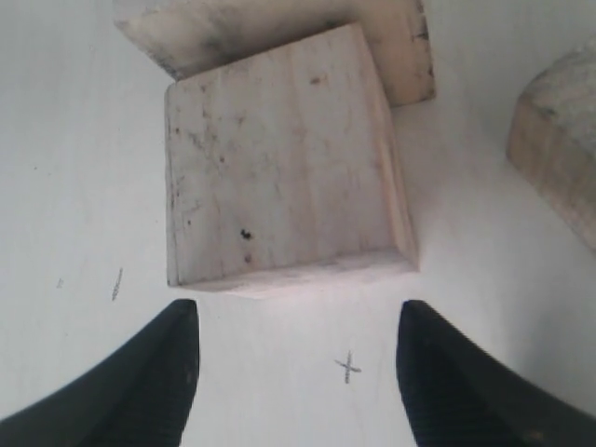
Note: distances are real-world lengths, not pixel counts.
dist the spot at pixel (84,206) to the spot at pixel (281,177): 6 inches.
the small pencilled cross near (346,366) behind the spot at pixel (141,382) (depth): 3 inches.
closer: the spot at pixel (84,206) or the spot at pixel (251,81): The spot at pixel (251,81).
the spot at pixel (44,352) camera depth: 8 inches.
